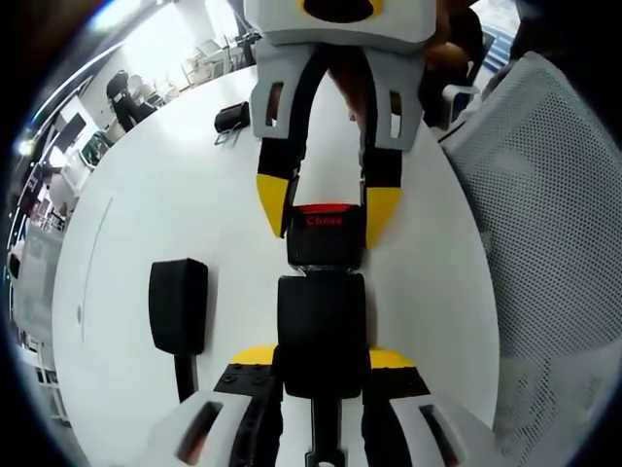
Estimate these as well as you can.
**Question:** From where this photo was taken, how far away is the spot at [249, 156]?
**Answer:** 20.0cm

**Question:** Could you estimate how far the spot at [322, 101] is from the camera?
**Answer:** 23.1cm

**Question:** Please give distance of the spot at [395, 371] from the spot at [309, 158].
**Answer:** 18.5cm

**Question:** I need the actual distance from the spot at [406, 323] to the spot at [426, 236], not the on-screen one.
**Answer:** 6.7cm

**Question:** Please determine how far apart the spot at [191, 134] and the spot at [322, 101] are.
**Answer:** 21.3cm

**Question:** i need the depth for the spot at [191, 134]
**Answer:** 24.9cm

